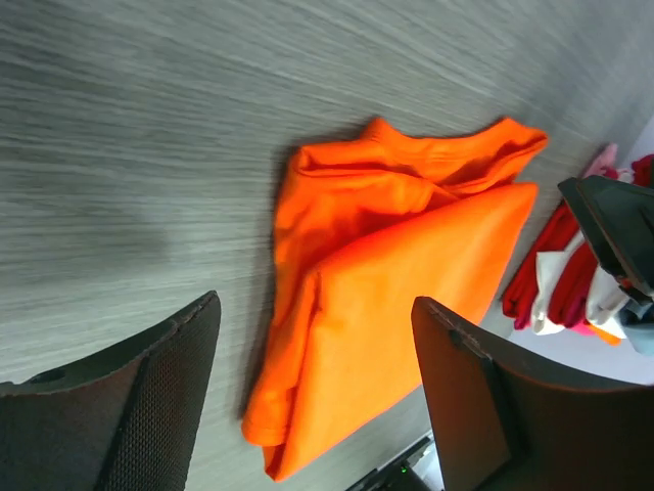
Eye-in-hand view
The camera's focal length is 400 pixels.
* **the orange cloth near (389, 217) distance from fingertips:** 86 millimetres
